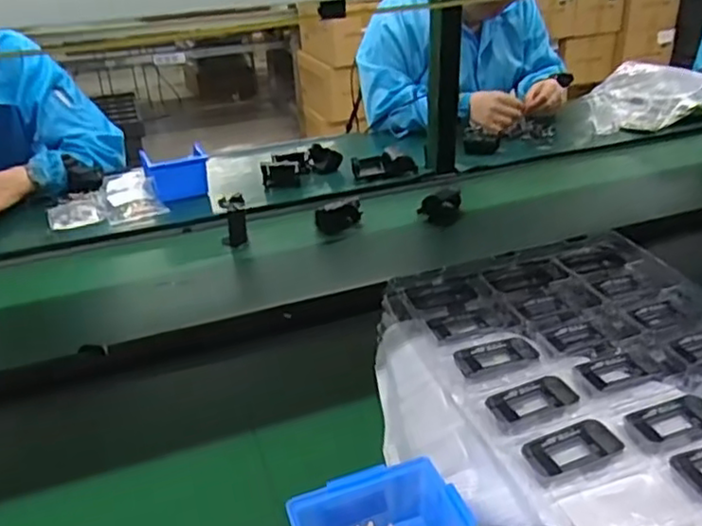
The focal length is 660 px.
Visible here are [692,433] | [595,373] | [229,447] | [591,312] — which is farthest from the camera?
[229,447]

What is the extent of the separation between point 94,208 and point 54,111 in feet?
0.95

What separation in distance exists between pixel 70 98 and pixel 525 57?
991 millimetres

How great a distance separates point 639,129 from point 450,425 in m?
1.04

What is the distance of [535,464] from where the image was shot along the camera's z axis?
19.41 inches

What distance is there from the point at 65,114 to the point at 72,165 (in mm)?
115

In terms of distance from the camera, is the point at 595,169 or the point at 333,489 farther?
the point at 595,169

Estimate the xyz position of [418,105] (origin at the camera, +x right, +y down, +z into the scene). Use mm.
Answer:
(144, -337, 1418)

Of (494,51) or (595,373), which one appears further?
(494,51)

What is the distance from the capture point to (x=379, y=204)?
1.09 metres

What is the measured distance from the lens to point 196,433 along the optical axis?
2.667 ft

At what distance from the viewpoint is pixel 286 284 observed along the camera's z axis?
3.405 feet

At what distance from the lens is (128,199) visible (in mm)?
1139

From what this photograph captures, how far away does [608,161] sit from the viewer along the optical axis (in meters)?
1.42

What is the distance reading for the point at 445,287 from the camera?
0.71m

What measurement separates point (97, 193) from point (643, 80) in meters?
1.19

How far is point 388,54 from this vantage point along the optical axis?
57.00 inches

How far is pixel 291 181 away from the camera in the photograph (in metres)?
1.23

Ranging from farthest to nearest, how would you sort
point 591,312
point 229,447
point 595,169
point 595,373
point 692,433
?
point 595,169, point 229,447, point 591,312, point 595,373, point 692,433

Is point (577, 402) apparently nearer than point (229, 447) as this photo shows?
Yes

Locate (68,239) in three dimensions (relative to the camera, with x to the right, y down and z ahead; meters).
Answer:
(-0.461, -0.038, 1.096)

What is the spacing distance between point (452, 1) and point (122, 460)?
832mm

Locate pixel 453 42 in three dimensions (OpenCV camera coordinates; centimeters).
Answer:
(16.9, -36.5, 109.3)
